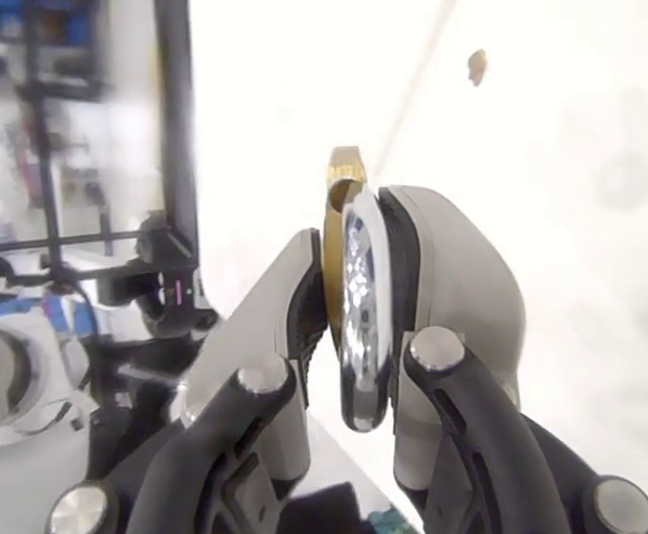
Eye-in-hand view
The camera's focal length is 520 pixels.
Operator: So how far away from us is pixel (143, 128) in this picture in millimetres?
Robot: 3829mm.
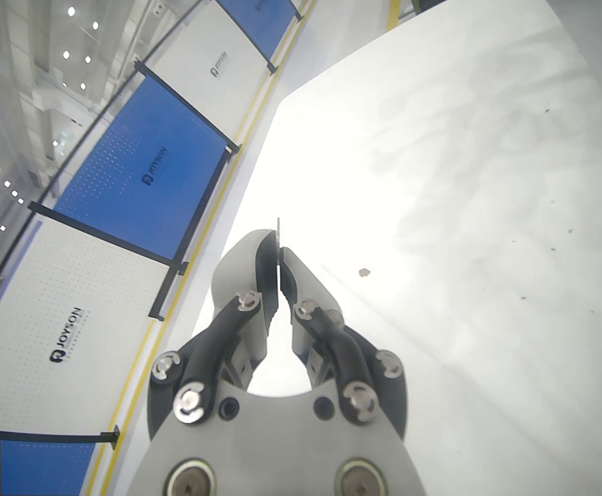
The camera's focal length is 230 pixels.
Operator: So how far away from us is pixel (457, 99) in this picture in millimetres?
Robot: 289mm.
